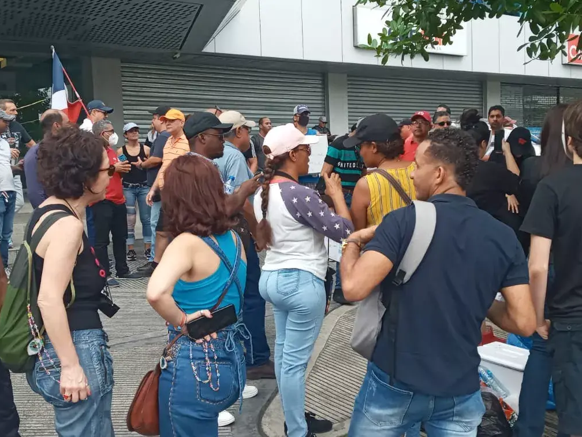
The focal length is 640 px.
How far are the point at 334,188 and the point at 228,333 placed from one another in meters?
1.17

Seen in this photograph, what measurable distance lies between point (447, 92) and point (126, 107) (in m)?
9.65

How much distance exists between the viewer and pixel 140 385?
2.76m

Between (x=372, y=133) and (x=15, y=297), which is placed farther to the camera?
(x=372, y=133)

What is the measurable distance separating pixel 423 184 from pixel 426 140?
7.0 inches

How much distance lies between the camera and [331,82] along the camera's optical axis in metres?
16.0

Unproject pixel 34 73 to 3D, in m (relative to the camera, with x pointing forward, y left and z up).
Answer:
(12.79, 5.03, 2.84)

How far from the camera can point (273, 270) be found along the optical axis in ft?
11.9

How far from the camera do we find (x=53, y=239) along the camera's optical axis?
2.58 metres

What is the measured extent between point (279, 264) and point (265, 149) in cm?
66

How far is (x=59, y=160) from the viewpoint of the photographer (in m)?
2.72

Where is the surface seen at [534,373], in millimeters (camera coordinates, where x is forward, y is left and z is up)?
(3223, -1252, -798)

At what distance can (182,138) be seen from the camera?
6.58m

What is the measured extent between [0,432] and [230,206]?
1.88 metres

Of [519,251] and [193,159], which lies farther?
[193,159]

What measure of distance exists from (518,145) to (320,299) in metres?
3.13

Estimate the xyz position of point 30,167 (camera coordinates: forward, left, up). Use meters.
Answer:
(6.03, 2.41, 0.47)

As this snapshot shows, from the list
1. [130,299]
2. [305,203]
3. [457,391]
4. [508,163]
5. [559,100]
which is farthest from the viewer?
[559,100]

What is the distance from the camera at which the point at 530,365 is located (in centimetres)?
326

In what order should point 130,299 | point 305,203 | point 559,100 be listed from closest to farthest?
point 305,203, point 130,299, point 559,100

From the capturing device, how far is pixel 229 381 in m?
2.75

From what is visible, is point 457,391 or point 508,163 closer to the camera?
point 457,391

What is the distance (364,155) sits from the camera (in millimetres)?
3866
